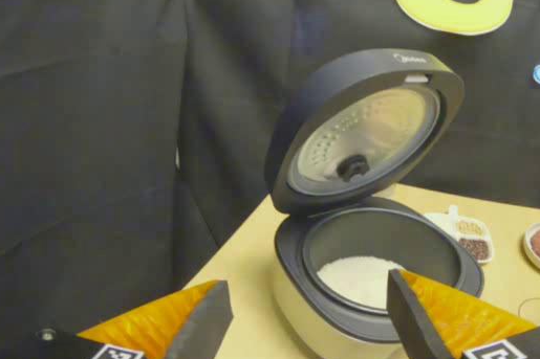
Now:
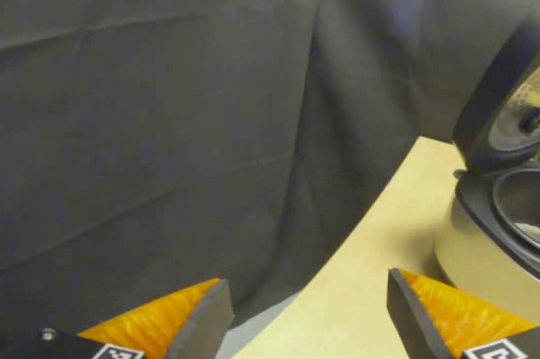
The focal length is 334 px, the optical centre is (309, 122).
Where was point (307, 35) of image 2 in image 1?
[179, 67]
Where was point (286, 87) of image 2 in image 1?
[160, 120]
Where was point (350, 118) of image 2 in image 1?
[227, 145]
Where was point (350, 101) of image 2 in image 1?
[225, 129]
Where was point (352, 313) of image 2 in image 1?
hidden
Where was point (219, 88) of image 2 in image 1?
[92, 127]
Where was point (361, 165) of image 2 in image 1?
[242, 188]
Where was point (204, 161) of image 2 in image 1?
[87, 195]
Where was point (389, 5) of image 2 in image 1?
[257, 35]
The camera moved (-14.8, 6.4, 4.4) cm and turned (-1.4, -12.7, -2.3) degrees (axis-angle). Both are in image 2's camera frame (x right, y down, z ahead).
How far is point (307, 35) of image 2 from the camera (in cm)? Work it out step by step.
Same point in image 1: (179, 67)
Lens distortion: too large to triangulate
Depth ~ 87.7 cm
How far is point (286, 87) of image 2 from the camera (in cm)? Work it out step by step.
Same point in image 1: (160, 120)
Lens distortion: too large to triangulate
Depth ~ 86.7 cm
